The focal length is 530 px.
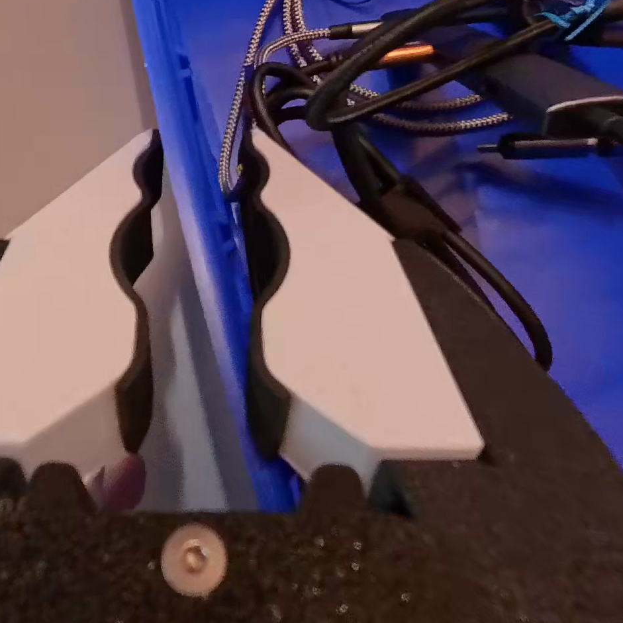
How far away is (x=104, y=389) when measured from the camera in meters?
0.069

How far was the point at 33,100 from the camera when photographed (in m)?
0.188

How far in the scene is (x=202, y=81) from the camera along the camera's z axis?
20.0 centimetres

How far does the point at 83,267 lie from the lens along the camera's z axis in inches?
3.31

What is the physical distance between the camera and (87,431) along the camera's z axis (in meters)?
0.068

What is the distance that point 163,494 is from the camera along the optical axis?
0.181 m

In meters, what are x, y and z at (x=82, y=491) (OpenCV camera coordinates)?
(-0.026, 0.019, 0.060)

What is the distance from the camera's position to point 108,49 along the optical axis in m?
0.197

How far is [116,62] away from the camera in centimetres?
19.7

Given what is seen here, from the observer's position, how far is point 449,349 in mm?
84
